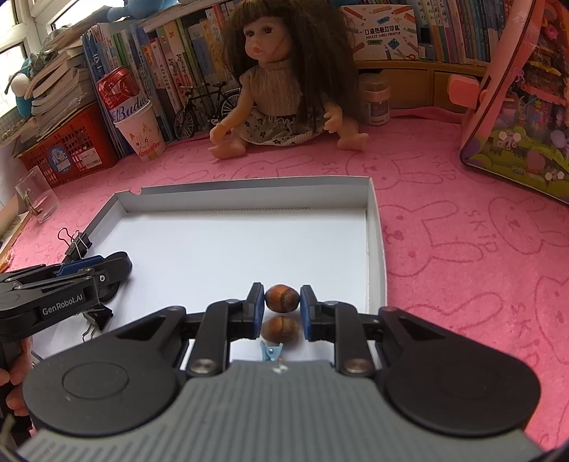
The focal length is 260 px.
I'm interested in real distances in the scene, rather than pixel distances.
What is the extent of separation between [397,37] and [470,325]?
401 millimetres

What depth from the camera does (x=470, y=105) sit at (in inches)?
9.05

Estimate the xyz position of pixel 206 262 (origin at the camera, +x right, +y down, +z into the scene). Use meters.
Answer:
(-0.064, 0.031, 0.221)

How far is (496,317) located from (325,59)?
1.015ft

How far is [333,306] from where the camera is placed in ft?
0.317

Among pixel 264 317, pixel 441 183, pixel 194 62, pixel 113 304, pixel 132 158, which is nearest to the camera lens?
pixel 264 317

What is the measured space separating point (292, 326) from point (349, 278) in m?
0.057

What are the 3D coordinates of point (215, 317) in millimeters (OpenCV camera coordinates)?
(-22, 30, 83)

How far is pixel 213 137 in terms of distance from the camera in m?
0.329

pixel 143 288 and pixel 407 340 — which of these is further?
pixel 143 288

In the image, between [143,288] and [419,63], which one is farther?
[419,63]

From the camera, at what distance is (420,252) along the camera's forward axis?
0.190 meters

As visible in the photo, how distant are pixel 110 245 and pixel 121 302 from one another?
3.77 inches

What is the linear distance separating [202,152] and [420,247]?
1.134 feet

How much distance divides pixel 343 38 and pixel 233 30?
0.144 meters

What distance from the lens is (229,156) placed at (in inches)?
13.99

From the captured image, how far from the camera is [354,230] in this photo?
215 mm

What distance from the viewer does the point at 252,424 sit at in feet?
0.127

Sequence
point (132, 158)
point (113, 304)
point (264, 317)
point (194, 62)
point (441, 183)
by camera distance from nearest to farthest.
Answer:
point (264, 317)
point (113, 304)
point (441, 183)
point (194, 62)
point (132, 158)

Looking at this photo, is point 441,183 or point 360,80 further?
point 360,80

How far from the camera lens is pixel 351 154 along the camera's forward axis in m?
0.310

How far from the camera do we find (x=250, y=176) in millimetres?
315

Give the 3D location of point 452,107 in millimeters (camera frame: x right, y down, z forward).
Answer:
(285, -197, 340)
